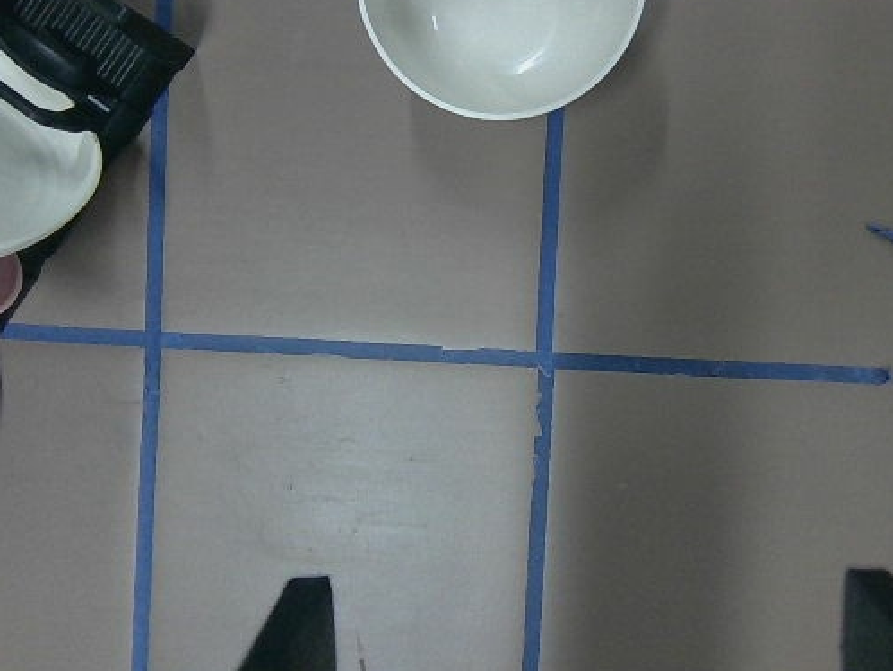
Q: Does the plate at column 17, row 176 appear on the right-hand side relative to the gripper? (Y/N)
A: N
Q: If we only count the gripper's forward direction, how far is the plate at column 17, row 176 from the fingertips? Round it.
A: 31 centimeters
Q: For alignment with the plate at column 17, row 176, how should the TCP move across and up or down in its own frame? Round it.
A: 29 centimeters to the left, then 9 centimeters up
